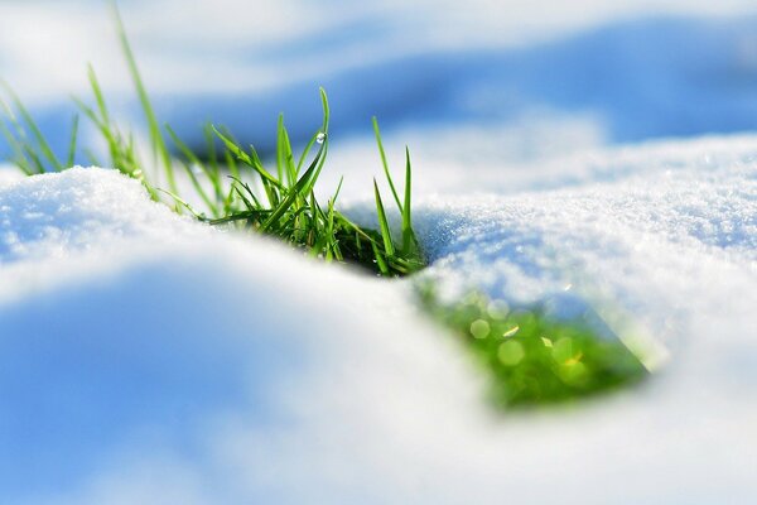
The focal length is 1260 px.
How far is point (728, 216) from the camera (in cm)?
58.0
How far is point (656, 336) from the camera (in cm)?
48.3
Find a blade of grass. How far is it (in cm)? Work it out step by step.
Location: (385, 164)
Endpoints: (372, 118), (400, 212)
Size in pixels = sqrt((400 - 372)^2 + (212 - 118)^2) = 98 px
True size ≈ 4.5 cm
Depth = focal length * true size / size in pixels = 1260 * 4.5 / 98 = 57.9 cm
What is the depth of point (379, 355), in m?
0.452
